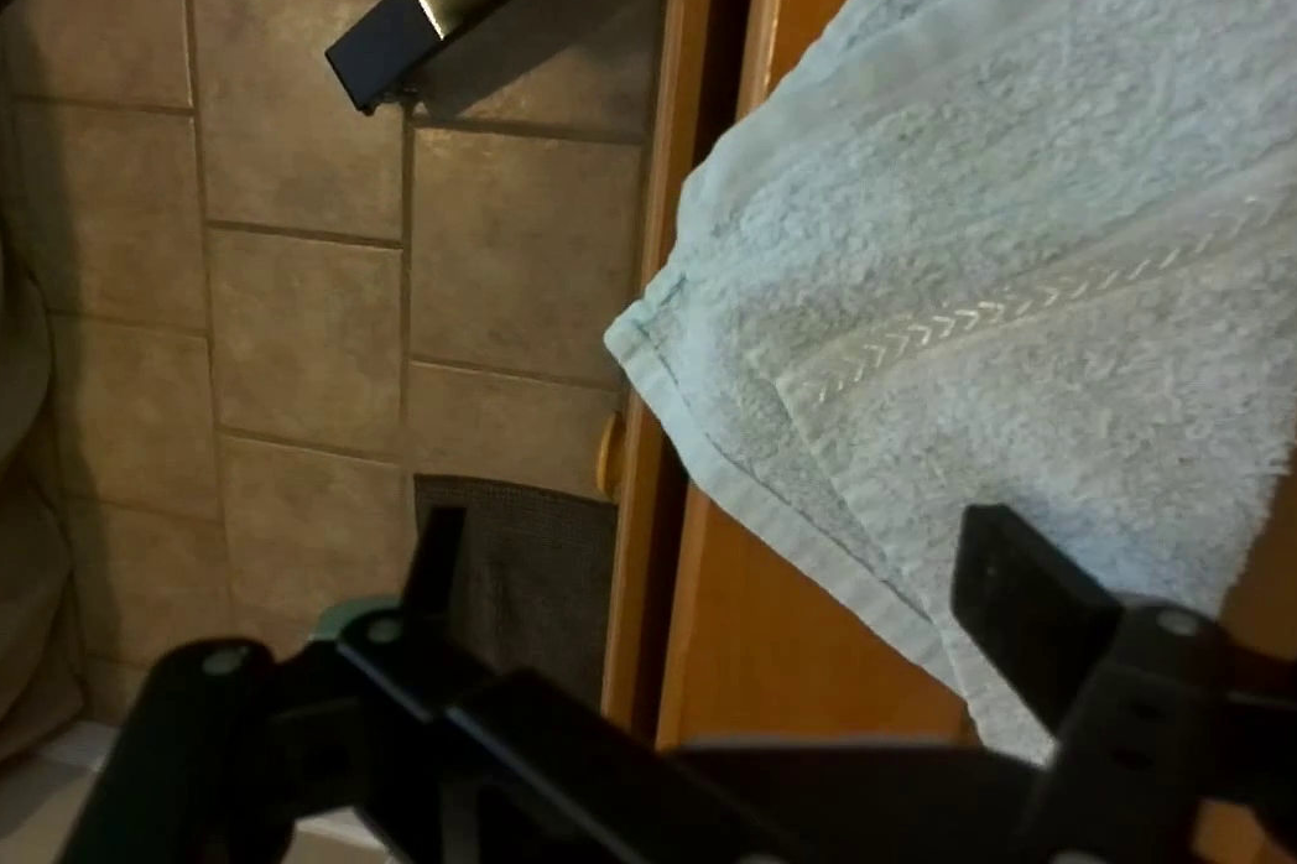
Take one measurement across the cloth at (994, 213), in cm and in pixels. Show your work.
Physical size ≈ 14.8 cm
Endpoints: (810, 49), (1282, 469)
Size in the image = √((1282 − 810)² + (469 − 49)²) = 632 px
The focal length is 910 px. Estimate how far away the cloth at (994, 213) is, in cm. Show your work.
Depth = focal length × physical size ÷ size in the image = 910 × 14.8 ÷ 632 = 21.3 cm
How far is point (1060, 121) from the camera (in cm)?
20.3
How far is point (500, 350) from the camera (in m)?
1.264
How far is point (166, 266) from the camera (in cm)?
136.2
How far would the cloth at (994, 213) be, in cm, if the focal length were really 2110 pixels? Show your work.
Depth = focal length × physical size ÷ size in the image = 2110 × 14.8 ÷ 632 = 49.4 cm
